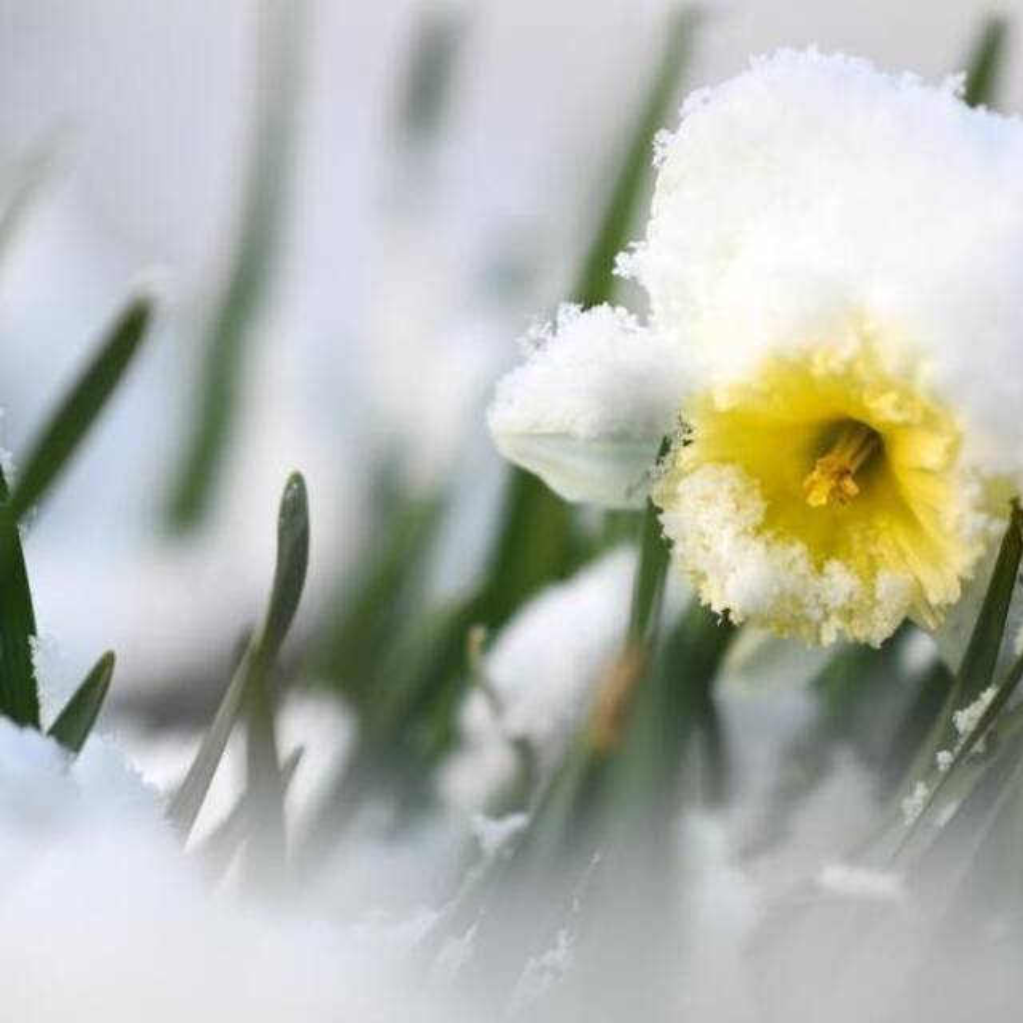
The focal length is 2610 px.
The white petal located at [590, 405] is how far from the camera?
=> approximately 31.6 cm
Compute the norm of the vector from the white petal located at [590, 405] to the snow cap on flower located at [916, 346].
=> approximately 4.4 cm
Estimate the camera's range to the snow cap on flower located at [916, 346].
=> approximately 29.6 cm
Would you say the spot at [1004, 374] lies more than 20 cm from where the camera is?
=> yep
